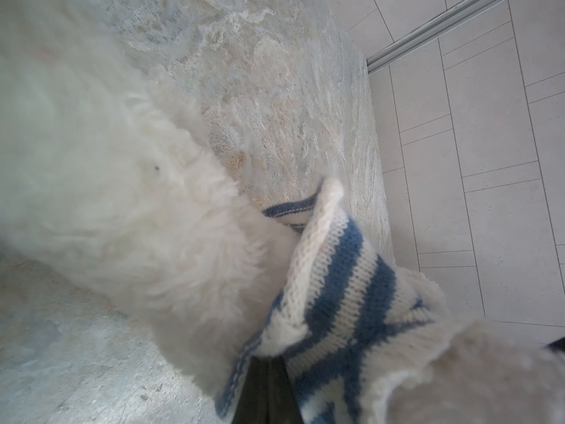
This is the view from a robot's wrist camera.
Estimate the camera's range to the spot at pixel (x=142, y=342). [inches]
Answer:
6.1 inches
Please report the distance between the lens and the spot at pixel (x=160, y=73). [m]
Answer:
0.203 meters
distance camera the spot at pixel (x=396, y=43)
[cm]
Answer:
73.1 centimeters
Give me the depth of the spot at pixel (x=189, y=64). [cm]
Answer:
22.9 centimeters
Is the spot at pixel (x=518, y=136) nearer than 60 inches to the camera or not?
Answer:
yes
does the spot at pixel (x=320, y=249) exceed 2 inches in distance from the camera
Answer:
yes
